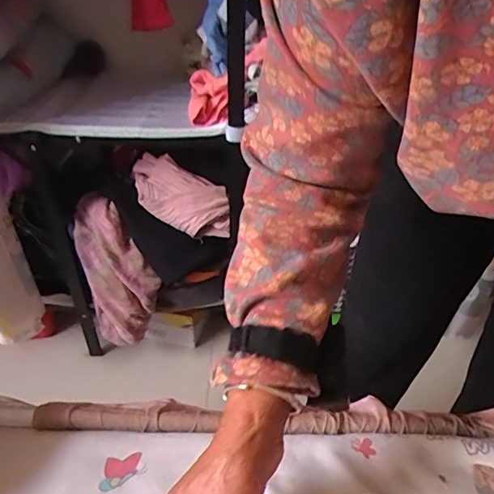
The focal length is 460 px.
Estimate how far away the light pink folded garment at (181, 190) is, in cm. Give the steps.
Opposite edges: (132, 170), (229, 226)
True size ≈ 24.0 cm
Size in the image = √((229 - 132)² + (226 - 170)²) = 112 px
Depth = focal length × true size / size in the image = 460 × 24.0 / 112 = 98.6 cm
